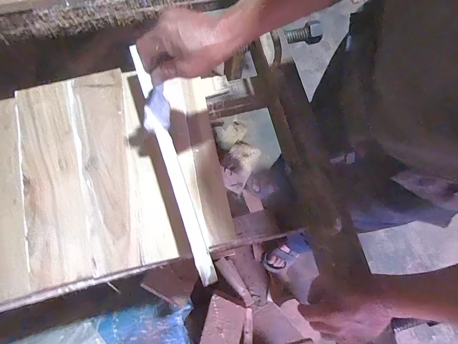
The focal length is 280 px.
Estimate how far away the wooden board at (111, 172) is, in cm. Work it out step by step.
Opposite edges: (98, 73), (123, 270)
Real size ~ 38.4 cm
Size in pixels = sqrt((123 - 98)**2 + (270 - 73)**2) = 199 px
Depth = focal length * real size / size in pixels = 280 * 38.4 / 199 = 54.0 cm
